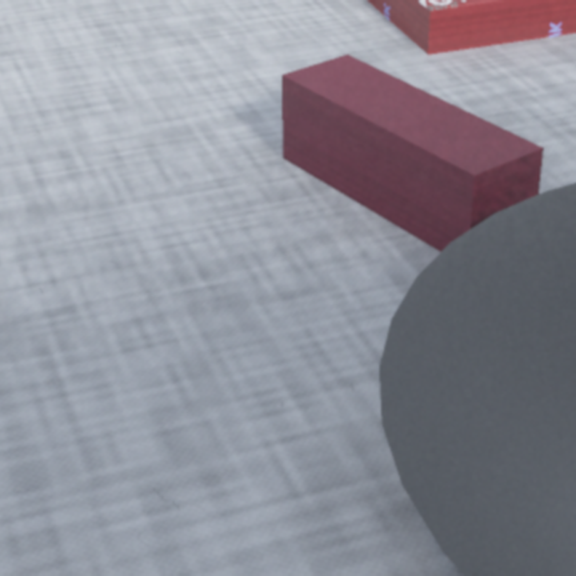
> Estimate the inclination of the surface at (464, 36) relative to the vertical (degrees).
about 0 deg
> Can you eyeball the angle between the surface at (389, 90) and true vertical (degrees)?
about 90 deg
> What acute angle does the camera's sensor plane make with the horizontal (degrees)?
about 58 deg
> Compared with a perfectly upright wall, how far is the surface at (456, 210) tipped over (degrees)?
about 0 deg
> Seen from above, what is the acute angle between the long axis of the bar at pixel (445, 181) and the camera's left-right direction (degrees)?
about 53 deg
